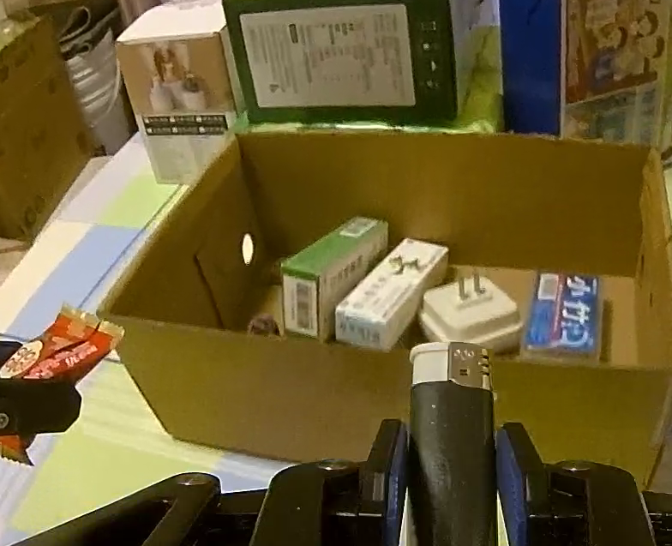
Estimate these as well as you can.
If you measured from the camera, would the black lighter at column 453, row 446 or the red packet at column 63, row 351 be closer?
the black lighter

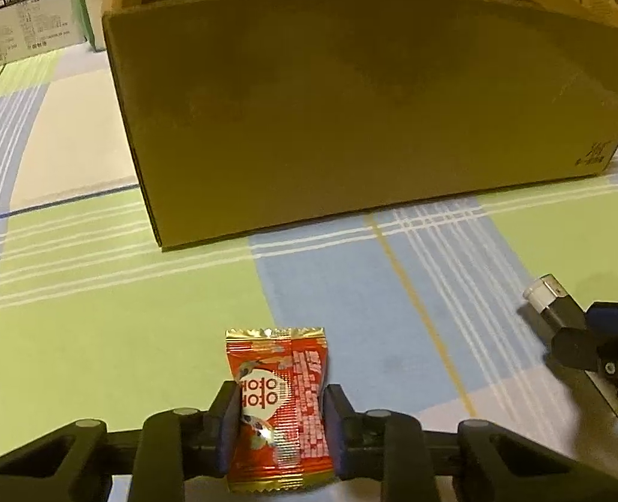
If you measured from the camera, would the round table at column 69, row 288 or the red candy packet at column 277, row 363 be closer?
the red candy packet

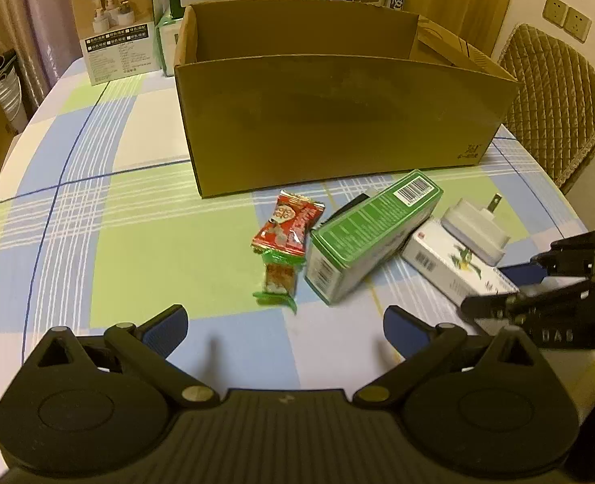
If you measured from the camera, would the green box at column 370, row 236 or the table at column 92, row 229 be closer?
the green box

